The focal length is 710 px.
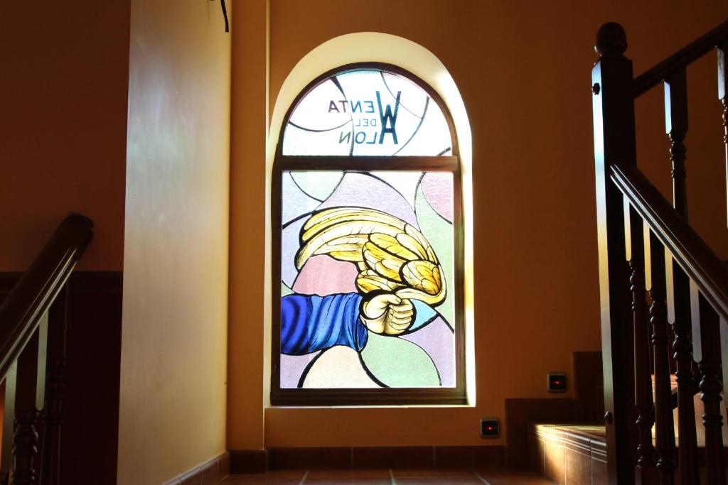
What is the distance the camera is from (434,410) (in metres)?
3.58

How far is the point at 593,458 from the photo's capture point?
2689mm

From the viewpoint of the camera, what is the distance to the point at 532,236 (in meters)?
3.69

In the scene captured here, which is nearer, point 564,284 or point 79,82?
point 79,82

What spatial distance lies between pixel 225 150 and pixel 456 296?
1.46 meters

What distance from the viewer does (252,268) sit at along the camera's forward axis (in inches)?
142

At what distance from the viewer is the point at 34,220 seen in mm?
2043

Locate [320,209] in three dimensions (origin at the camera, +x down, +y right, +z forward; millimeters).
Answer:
(-182, -239, 3969)

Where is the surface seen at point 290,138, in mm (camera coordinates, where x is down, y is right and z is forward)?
(-586, -416, 4039)

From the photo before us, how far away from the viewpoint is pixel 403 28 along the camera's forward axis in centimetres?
384

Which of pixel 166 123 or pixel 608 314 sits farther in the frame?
pixel 166 123

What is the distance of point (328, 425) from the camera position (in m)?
3.56

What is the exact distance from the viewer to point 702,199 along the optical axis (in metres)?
3.75

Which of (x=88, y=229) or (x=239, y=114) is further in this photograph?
(x=239, y=114)

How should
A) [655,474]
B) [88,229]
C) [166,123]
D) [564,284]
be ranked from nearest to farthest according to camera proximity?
1. [655,474]
2. [88,229]
3. [166,123]
4. [564,284]

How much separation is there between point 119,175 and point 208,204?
3.53 feet

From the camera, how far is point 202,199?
305 cm

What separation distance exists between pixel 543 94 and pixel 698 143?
87cm

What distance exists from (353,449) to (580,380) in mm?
1177

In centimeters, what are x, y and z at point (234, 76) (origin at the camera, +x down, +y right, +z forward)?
(-86, -67, 368)

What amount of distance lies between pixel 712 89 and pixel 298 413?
274 cm

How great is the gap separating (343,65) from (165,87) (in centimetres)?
177

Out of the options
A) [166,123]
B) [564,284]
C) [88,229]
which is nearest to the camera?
[88,229]
